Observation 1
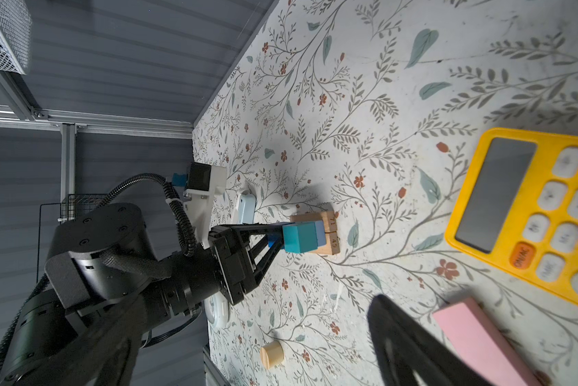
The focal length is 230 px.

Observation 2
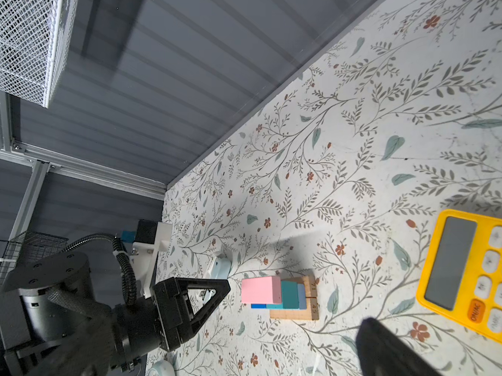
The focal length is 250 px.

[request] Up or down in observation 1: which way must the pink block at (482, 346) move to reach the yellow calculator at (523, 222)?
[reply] up
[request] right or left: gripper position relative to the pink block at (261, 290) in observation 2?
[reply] left
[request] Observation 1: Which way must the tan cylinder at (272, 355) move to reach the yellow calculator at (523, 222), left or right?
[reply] right
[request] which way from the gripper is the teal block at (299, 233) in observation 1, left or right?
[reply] right
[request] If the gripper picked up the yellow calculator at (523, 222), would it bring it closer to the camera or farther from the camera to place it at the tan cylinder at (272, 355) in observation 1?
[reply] farther
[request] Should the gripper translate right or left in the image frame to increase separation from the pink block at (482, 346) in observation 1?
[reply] left
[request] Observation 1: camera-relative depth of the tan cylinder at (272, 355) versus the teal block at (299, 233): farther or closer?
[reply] farther
